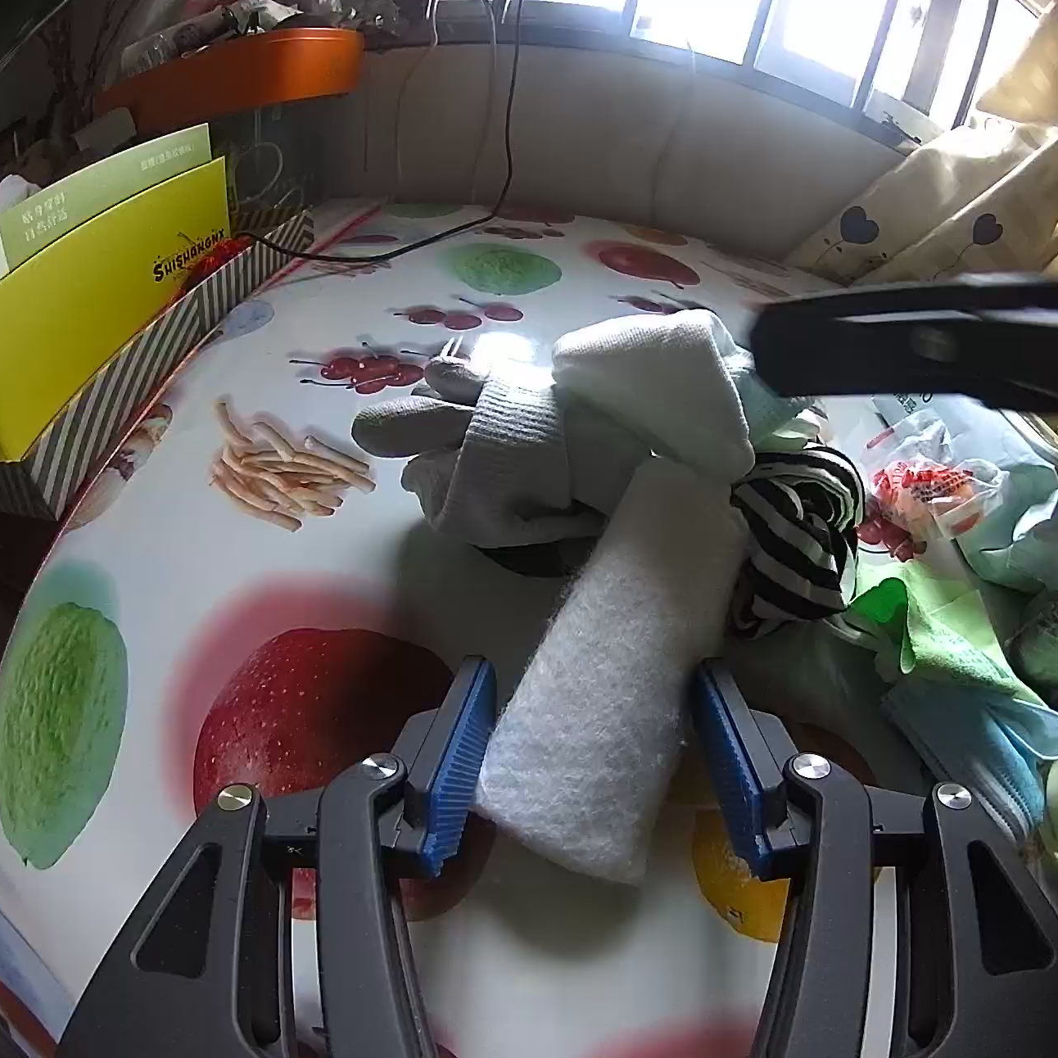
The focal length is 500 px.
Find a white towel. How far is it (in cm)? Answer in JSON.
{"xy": [580, 757], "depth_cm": 9.1}
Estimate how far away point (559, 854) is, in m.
0.085
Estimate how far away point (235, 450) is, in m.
0.157
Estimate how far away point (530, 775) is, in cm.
8.8
